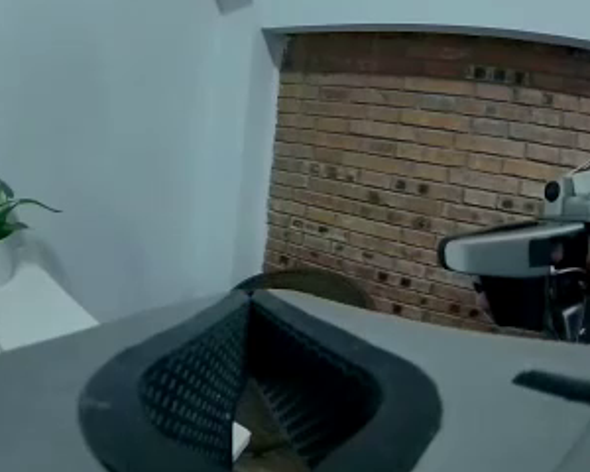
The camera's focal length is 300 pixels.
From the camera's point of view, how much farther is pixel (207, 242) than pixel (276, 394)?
106.4 cm

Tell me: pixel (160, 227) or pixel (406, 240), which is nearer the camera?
pixel (160, 227)

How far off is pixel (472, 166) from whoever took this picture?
94.8 cm

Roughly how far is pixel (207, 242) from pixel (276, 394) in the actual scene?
111.6 cm

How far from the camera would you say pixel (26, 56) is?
38.0 cm

